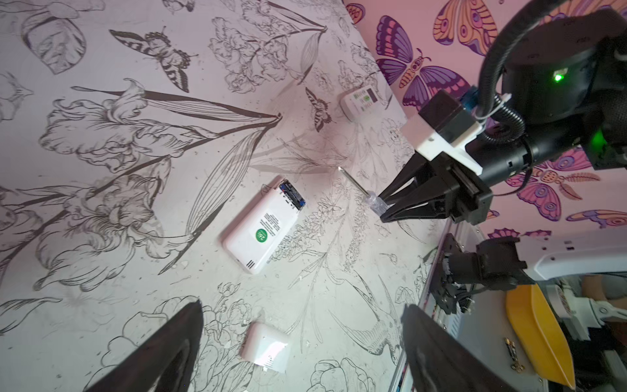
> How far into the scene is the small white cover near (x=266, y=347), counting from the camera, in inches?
9.6 inches
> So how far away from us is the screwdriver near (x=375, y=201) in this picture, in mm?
265 millimetres
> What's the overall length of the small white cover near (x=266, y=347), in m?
0.056 metres
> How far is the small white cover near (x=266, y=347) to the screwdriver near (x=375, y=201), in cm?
19.7 centimetres
